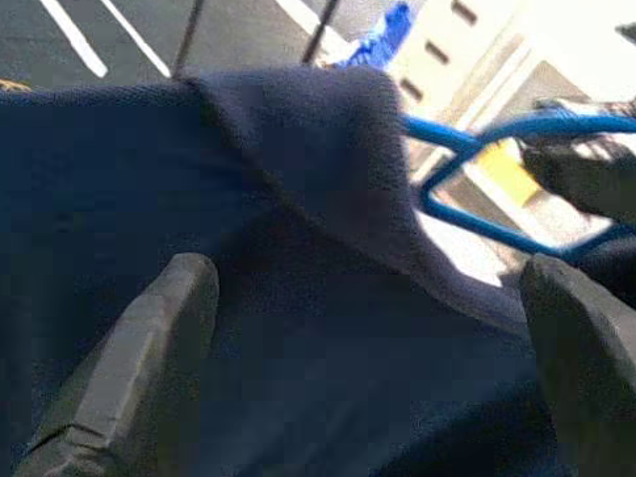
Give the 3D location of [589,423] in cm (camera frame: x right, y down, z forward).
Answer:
(4.0, 2.7, 7.8)

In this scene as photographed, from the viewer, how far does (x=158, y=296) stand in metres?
0.08

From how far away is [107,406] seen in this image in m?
0.07

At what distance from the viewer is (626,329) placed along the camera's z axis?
0.252 ft

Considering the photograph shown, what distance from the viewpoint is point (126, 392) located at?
0.07 meters

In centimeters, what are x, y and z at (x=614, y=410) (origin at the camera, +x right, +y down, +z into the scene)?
(4.0, 2.3, 7.2)

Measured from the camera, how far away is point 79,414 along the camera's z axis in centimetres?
6.4

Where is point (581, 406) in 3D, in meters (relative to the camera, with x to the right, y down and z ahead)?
(0.040, 0.025, 0.080)

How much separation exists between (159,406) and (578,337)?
63 mm

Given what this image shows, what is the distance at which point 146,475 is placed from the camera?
70mm

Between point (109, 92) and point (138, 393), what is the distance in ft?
0.24

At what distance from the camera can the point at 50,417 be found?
0.07 metres

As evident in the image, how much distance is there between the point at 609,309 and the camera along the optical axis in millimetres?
81

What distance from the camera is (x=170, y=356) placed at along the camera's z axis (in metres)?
0.08
